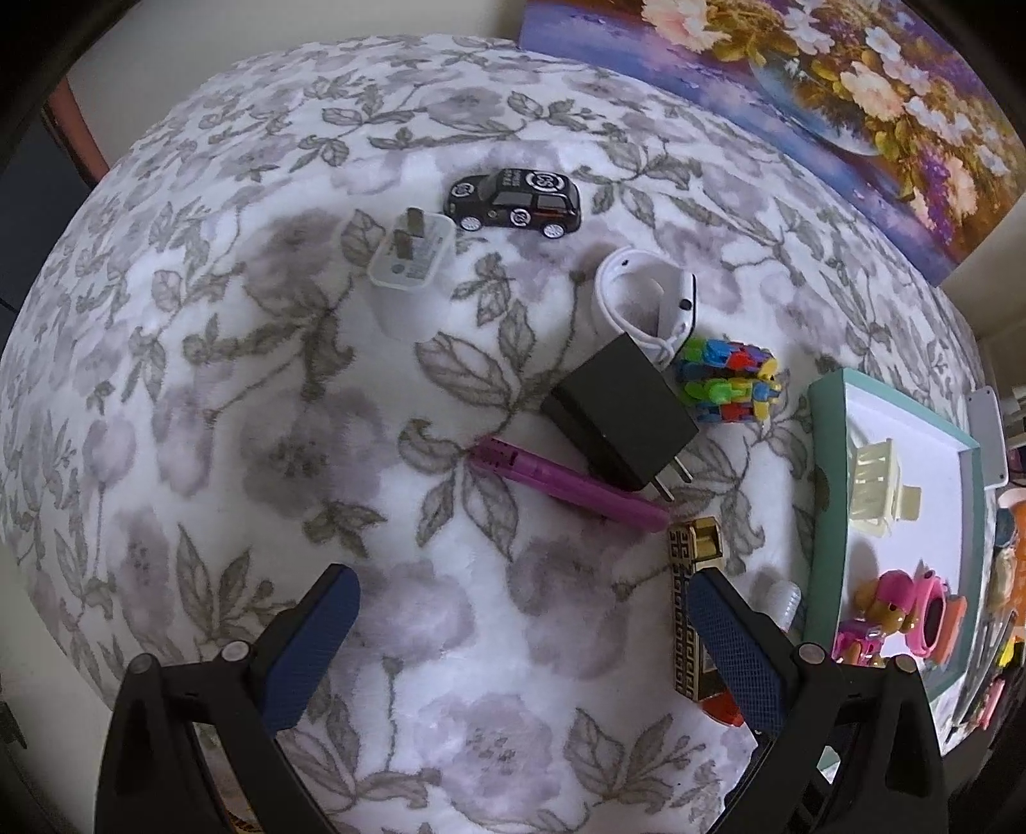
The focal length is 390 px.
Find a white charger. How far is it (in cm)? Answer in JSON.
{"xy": [411, 273], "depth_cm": 13.1}
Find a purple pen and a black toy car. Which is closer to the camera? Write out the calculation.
Purple pen: at (514, 464), depth ~ 14.3 cm
Black toy car: at (518, 198), depth ~ 16.7 cm
Depths: 14.3 < 16.7
Answer: purple pen
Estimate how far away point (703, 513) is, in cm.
16.5
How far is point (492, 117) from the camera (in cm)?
20.9
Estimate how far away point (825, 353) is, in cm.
19.5
